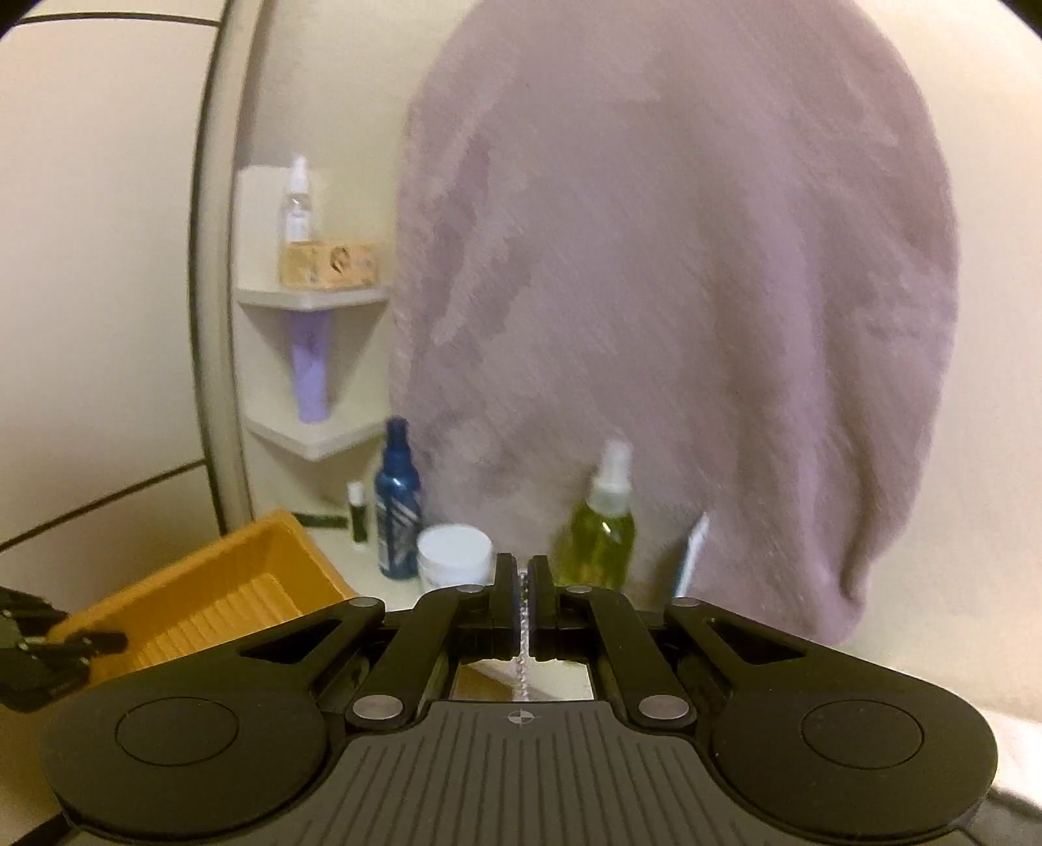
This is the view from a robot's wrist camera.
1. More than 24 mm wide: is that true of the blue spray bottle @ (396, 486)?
yes
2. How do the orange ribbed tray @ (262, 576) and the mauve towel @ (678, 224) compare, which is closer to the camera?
the mauve towel
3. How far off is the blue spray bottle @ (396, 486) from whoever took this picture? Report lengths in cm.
41.3 cm
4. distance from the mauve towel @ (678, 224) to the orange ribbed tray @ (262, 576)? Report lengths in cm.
46.9 cm
